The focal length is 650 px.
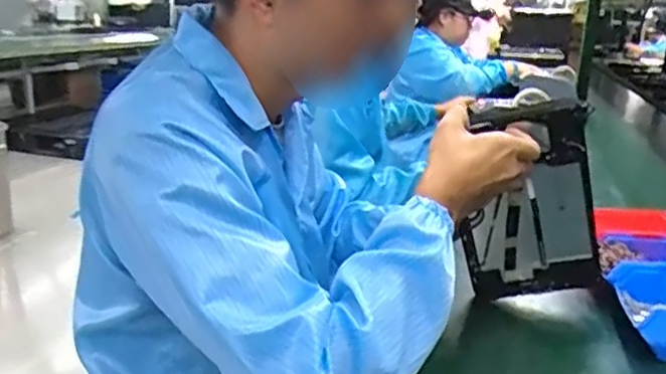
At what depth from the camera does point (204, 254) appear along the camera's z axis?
1.750 ft

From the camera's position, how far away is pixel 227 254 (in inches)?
21.49

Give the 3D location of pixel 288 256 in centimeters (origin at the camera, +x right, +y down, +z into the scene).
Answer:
(-4.1, 6.3, 59.1)

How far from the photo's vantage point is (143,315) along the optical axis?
2.194ft

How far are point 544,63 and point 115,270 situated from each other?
2.009 m

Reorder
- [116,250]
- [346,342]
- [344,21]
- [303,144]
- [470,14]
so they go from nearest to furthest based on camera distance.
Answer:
[346,342], [116,250], [344,21], [303,144], [470,14]

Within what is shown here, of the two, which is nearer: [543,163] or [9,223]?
[543,163]

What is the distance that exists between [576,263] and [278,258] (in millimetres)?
418

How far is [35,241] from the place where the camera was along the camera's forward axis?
268.3cm

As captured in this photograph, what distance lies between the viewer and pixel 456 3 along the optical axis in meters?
2.448

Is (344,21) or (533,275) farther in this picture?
(533,275)

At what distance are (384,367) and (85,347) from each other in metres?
0.350

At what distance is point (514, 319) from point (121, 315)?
1.471 feet

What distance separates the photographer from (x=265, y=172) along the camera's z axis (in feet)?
2.054

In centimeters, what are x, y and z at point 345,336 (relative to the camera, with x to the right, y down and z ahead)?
(1.0, 12.2, 53.5)

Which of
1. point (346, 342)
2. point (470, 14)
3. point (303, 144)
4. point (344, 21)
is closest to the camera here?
point (346, 342)

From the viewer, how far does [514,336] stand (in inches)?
30.40

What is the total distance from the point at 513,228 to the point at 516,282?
78mm

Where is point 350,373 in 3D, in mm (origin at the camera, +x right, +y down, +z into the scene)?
(14, 149, 520)

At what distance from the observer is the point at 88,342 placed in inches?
27.29

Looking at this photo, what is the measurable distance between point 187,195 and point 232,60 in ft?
0.602

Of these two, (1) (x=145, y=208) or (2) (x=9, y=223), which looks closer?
(1) (x=145, y=208)

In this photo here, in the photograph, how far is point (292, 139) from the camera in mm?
775
